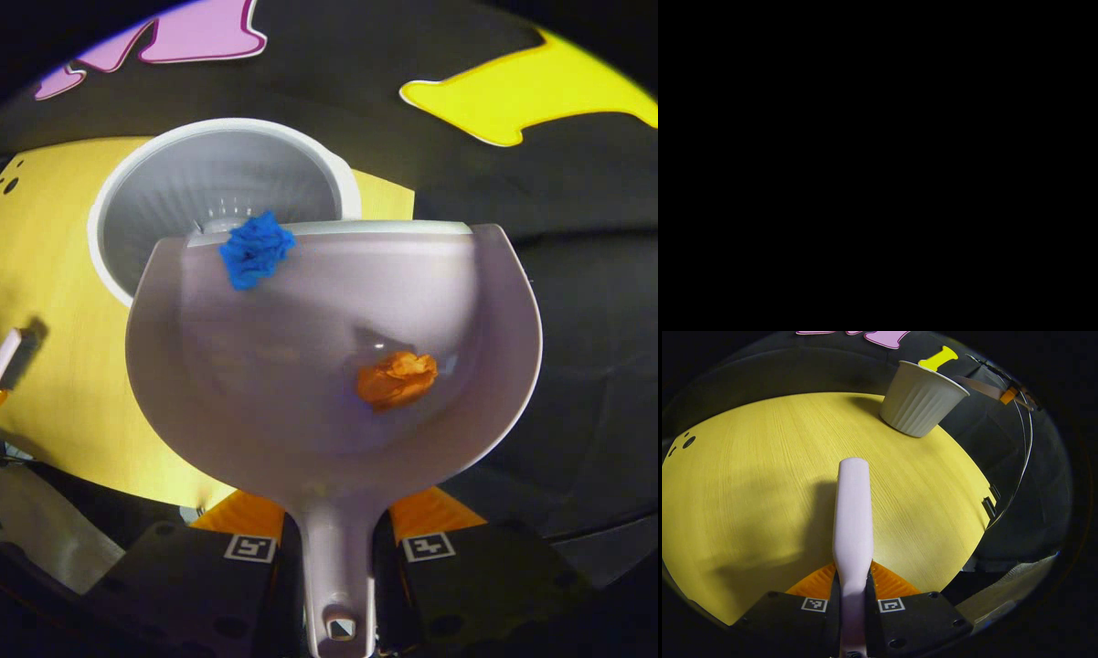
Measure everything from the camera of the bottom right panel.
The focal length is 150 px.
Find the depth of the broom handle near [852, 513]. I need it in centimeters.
11.2 cm.
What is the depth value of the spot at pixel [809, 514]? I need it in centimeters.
15.7 cm.
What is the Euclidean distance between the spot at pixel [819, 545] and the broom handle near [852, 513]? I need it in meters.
0.075 m.
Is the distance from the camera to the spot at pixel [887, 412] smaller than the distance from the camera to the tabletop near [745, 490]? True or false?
False.
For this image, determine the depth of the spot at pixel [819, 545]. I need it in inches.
5.8 in.
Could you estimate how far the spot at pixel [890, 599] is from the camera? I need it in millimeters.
72 mm.
